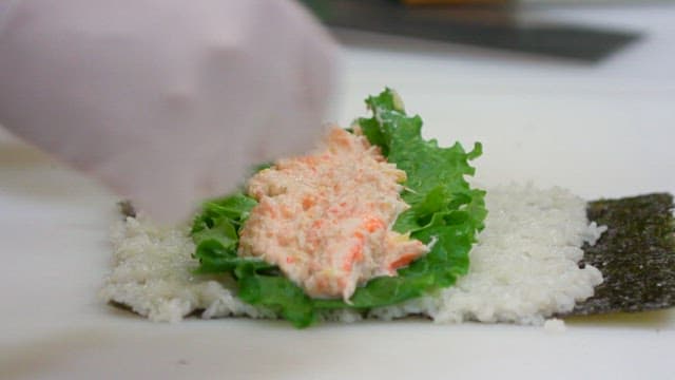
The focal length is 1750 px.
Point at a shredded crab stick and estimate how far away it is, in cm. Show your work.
Position in the image: (329, 216)
Opposite edges: (243, 229), (407, 206)
Size in the image = sqrt((407 - 243)^2 + (229 - 206)^2) = 166 px
True size: about 5.8 cm
Distance = focal length * true size / size in the image = 1750 * 5.8 / 166 = 61.1 cm
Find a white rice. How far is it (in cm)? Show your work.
Position in the image: (484, 295)
Opposite edges: (104, 286), (590, 265)
Size in the image = sqrt((590 - 104)^2 + (286 - 265)^2) = 486 px
True size: about 17.2 cm
Distance = focal length * true size / size in the image = 1750 * 17.2 / 486 = 61.9 cm
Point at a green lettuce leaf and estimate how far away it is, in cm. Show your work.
Position in the image: (424, 222)
Opposite edges: (200, 272), (481, 190)
Size in the image = sqrt((481 - 200)^2 + (272 - 190)^2) = 293 px
True size: about 10.4 cm
Distance = focal length * true size / size in the image = 1750 * 10.4 / 293 = 62.1 cm
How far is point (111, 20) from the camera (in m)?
0.512
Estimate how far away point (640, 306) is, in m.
0.598
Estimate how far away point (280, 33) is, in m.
0.523
